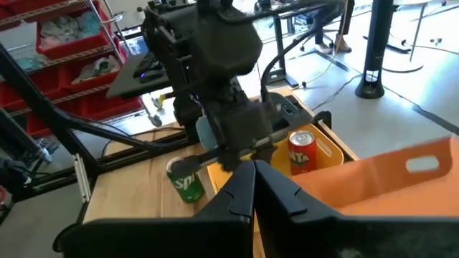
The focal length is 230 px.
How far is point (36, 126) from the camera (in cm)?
233.8
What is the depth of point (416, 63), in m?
2.425
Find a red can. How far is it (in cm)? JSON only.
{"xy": [302, 139], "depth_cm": 53.0}
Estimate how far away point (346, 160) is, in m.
0.598
